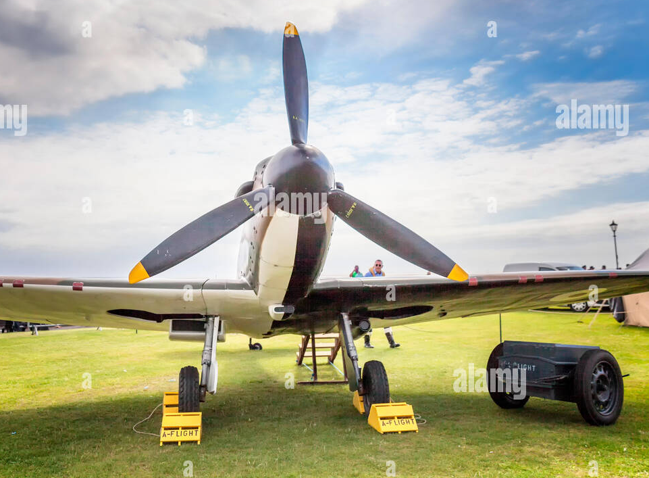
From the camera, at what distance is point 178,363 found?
12699 mm

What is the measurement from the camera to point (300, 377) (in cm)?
1071

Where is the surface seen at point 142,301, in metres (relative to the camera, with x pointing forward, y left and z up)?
(6.72, 2.85, -0.98)

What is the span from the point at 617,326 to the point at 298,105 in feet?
61.7

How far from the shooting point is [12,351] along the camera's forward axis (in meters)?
14.6

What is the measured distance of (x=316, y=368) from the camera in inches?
414

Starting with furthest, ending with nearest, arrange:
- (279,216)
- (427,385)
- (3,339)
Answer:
(3,339)
(427,385)
(279,216)

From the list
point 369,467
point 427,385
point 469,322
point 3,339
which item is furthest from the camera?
point 469,322

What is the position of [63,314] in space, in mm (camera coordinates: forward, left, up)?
(7360, 4542, -1300)

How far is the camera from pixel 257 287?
647 centimetres

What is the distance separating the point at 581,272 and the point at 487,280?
4.81 feet

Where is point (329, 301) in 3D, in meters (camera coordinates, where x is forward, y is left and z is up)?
(7.01, -0.06, -0.98)

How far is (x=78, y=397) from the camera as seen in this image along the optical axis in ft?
26.8

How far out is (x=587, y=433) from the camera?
19.6ft

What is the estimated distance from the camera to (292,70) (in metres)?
5.98

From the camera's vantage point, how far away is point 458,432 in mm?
6019

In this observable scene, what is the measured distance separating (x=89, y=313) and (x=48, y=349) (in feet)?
35.0

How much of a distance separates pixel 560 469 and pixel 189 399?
4.56 m

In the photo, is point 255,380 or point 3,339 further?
point 3,339

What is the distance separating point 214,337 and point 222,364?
264 inches

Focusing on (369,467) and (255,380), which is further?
(255,380)

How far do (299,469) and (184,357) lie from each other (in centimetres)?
1039

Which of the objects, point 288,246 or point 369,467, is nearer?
point 369,467
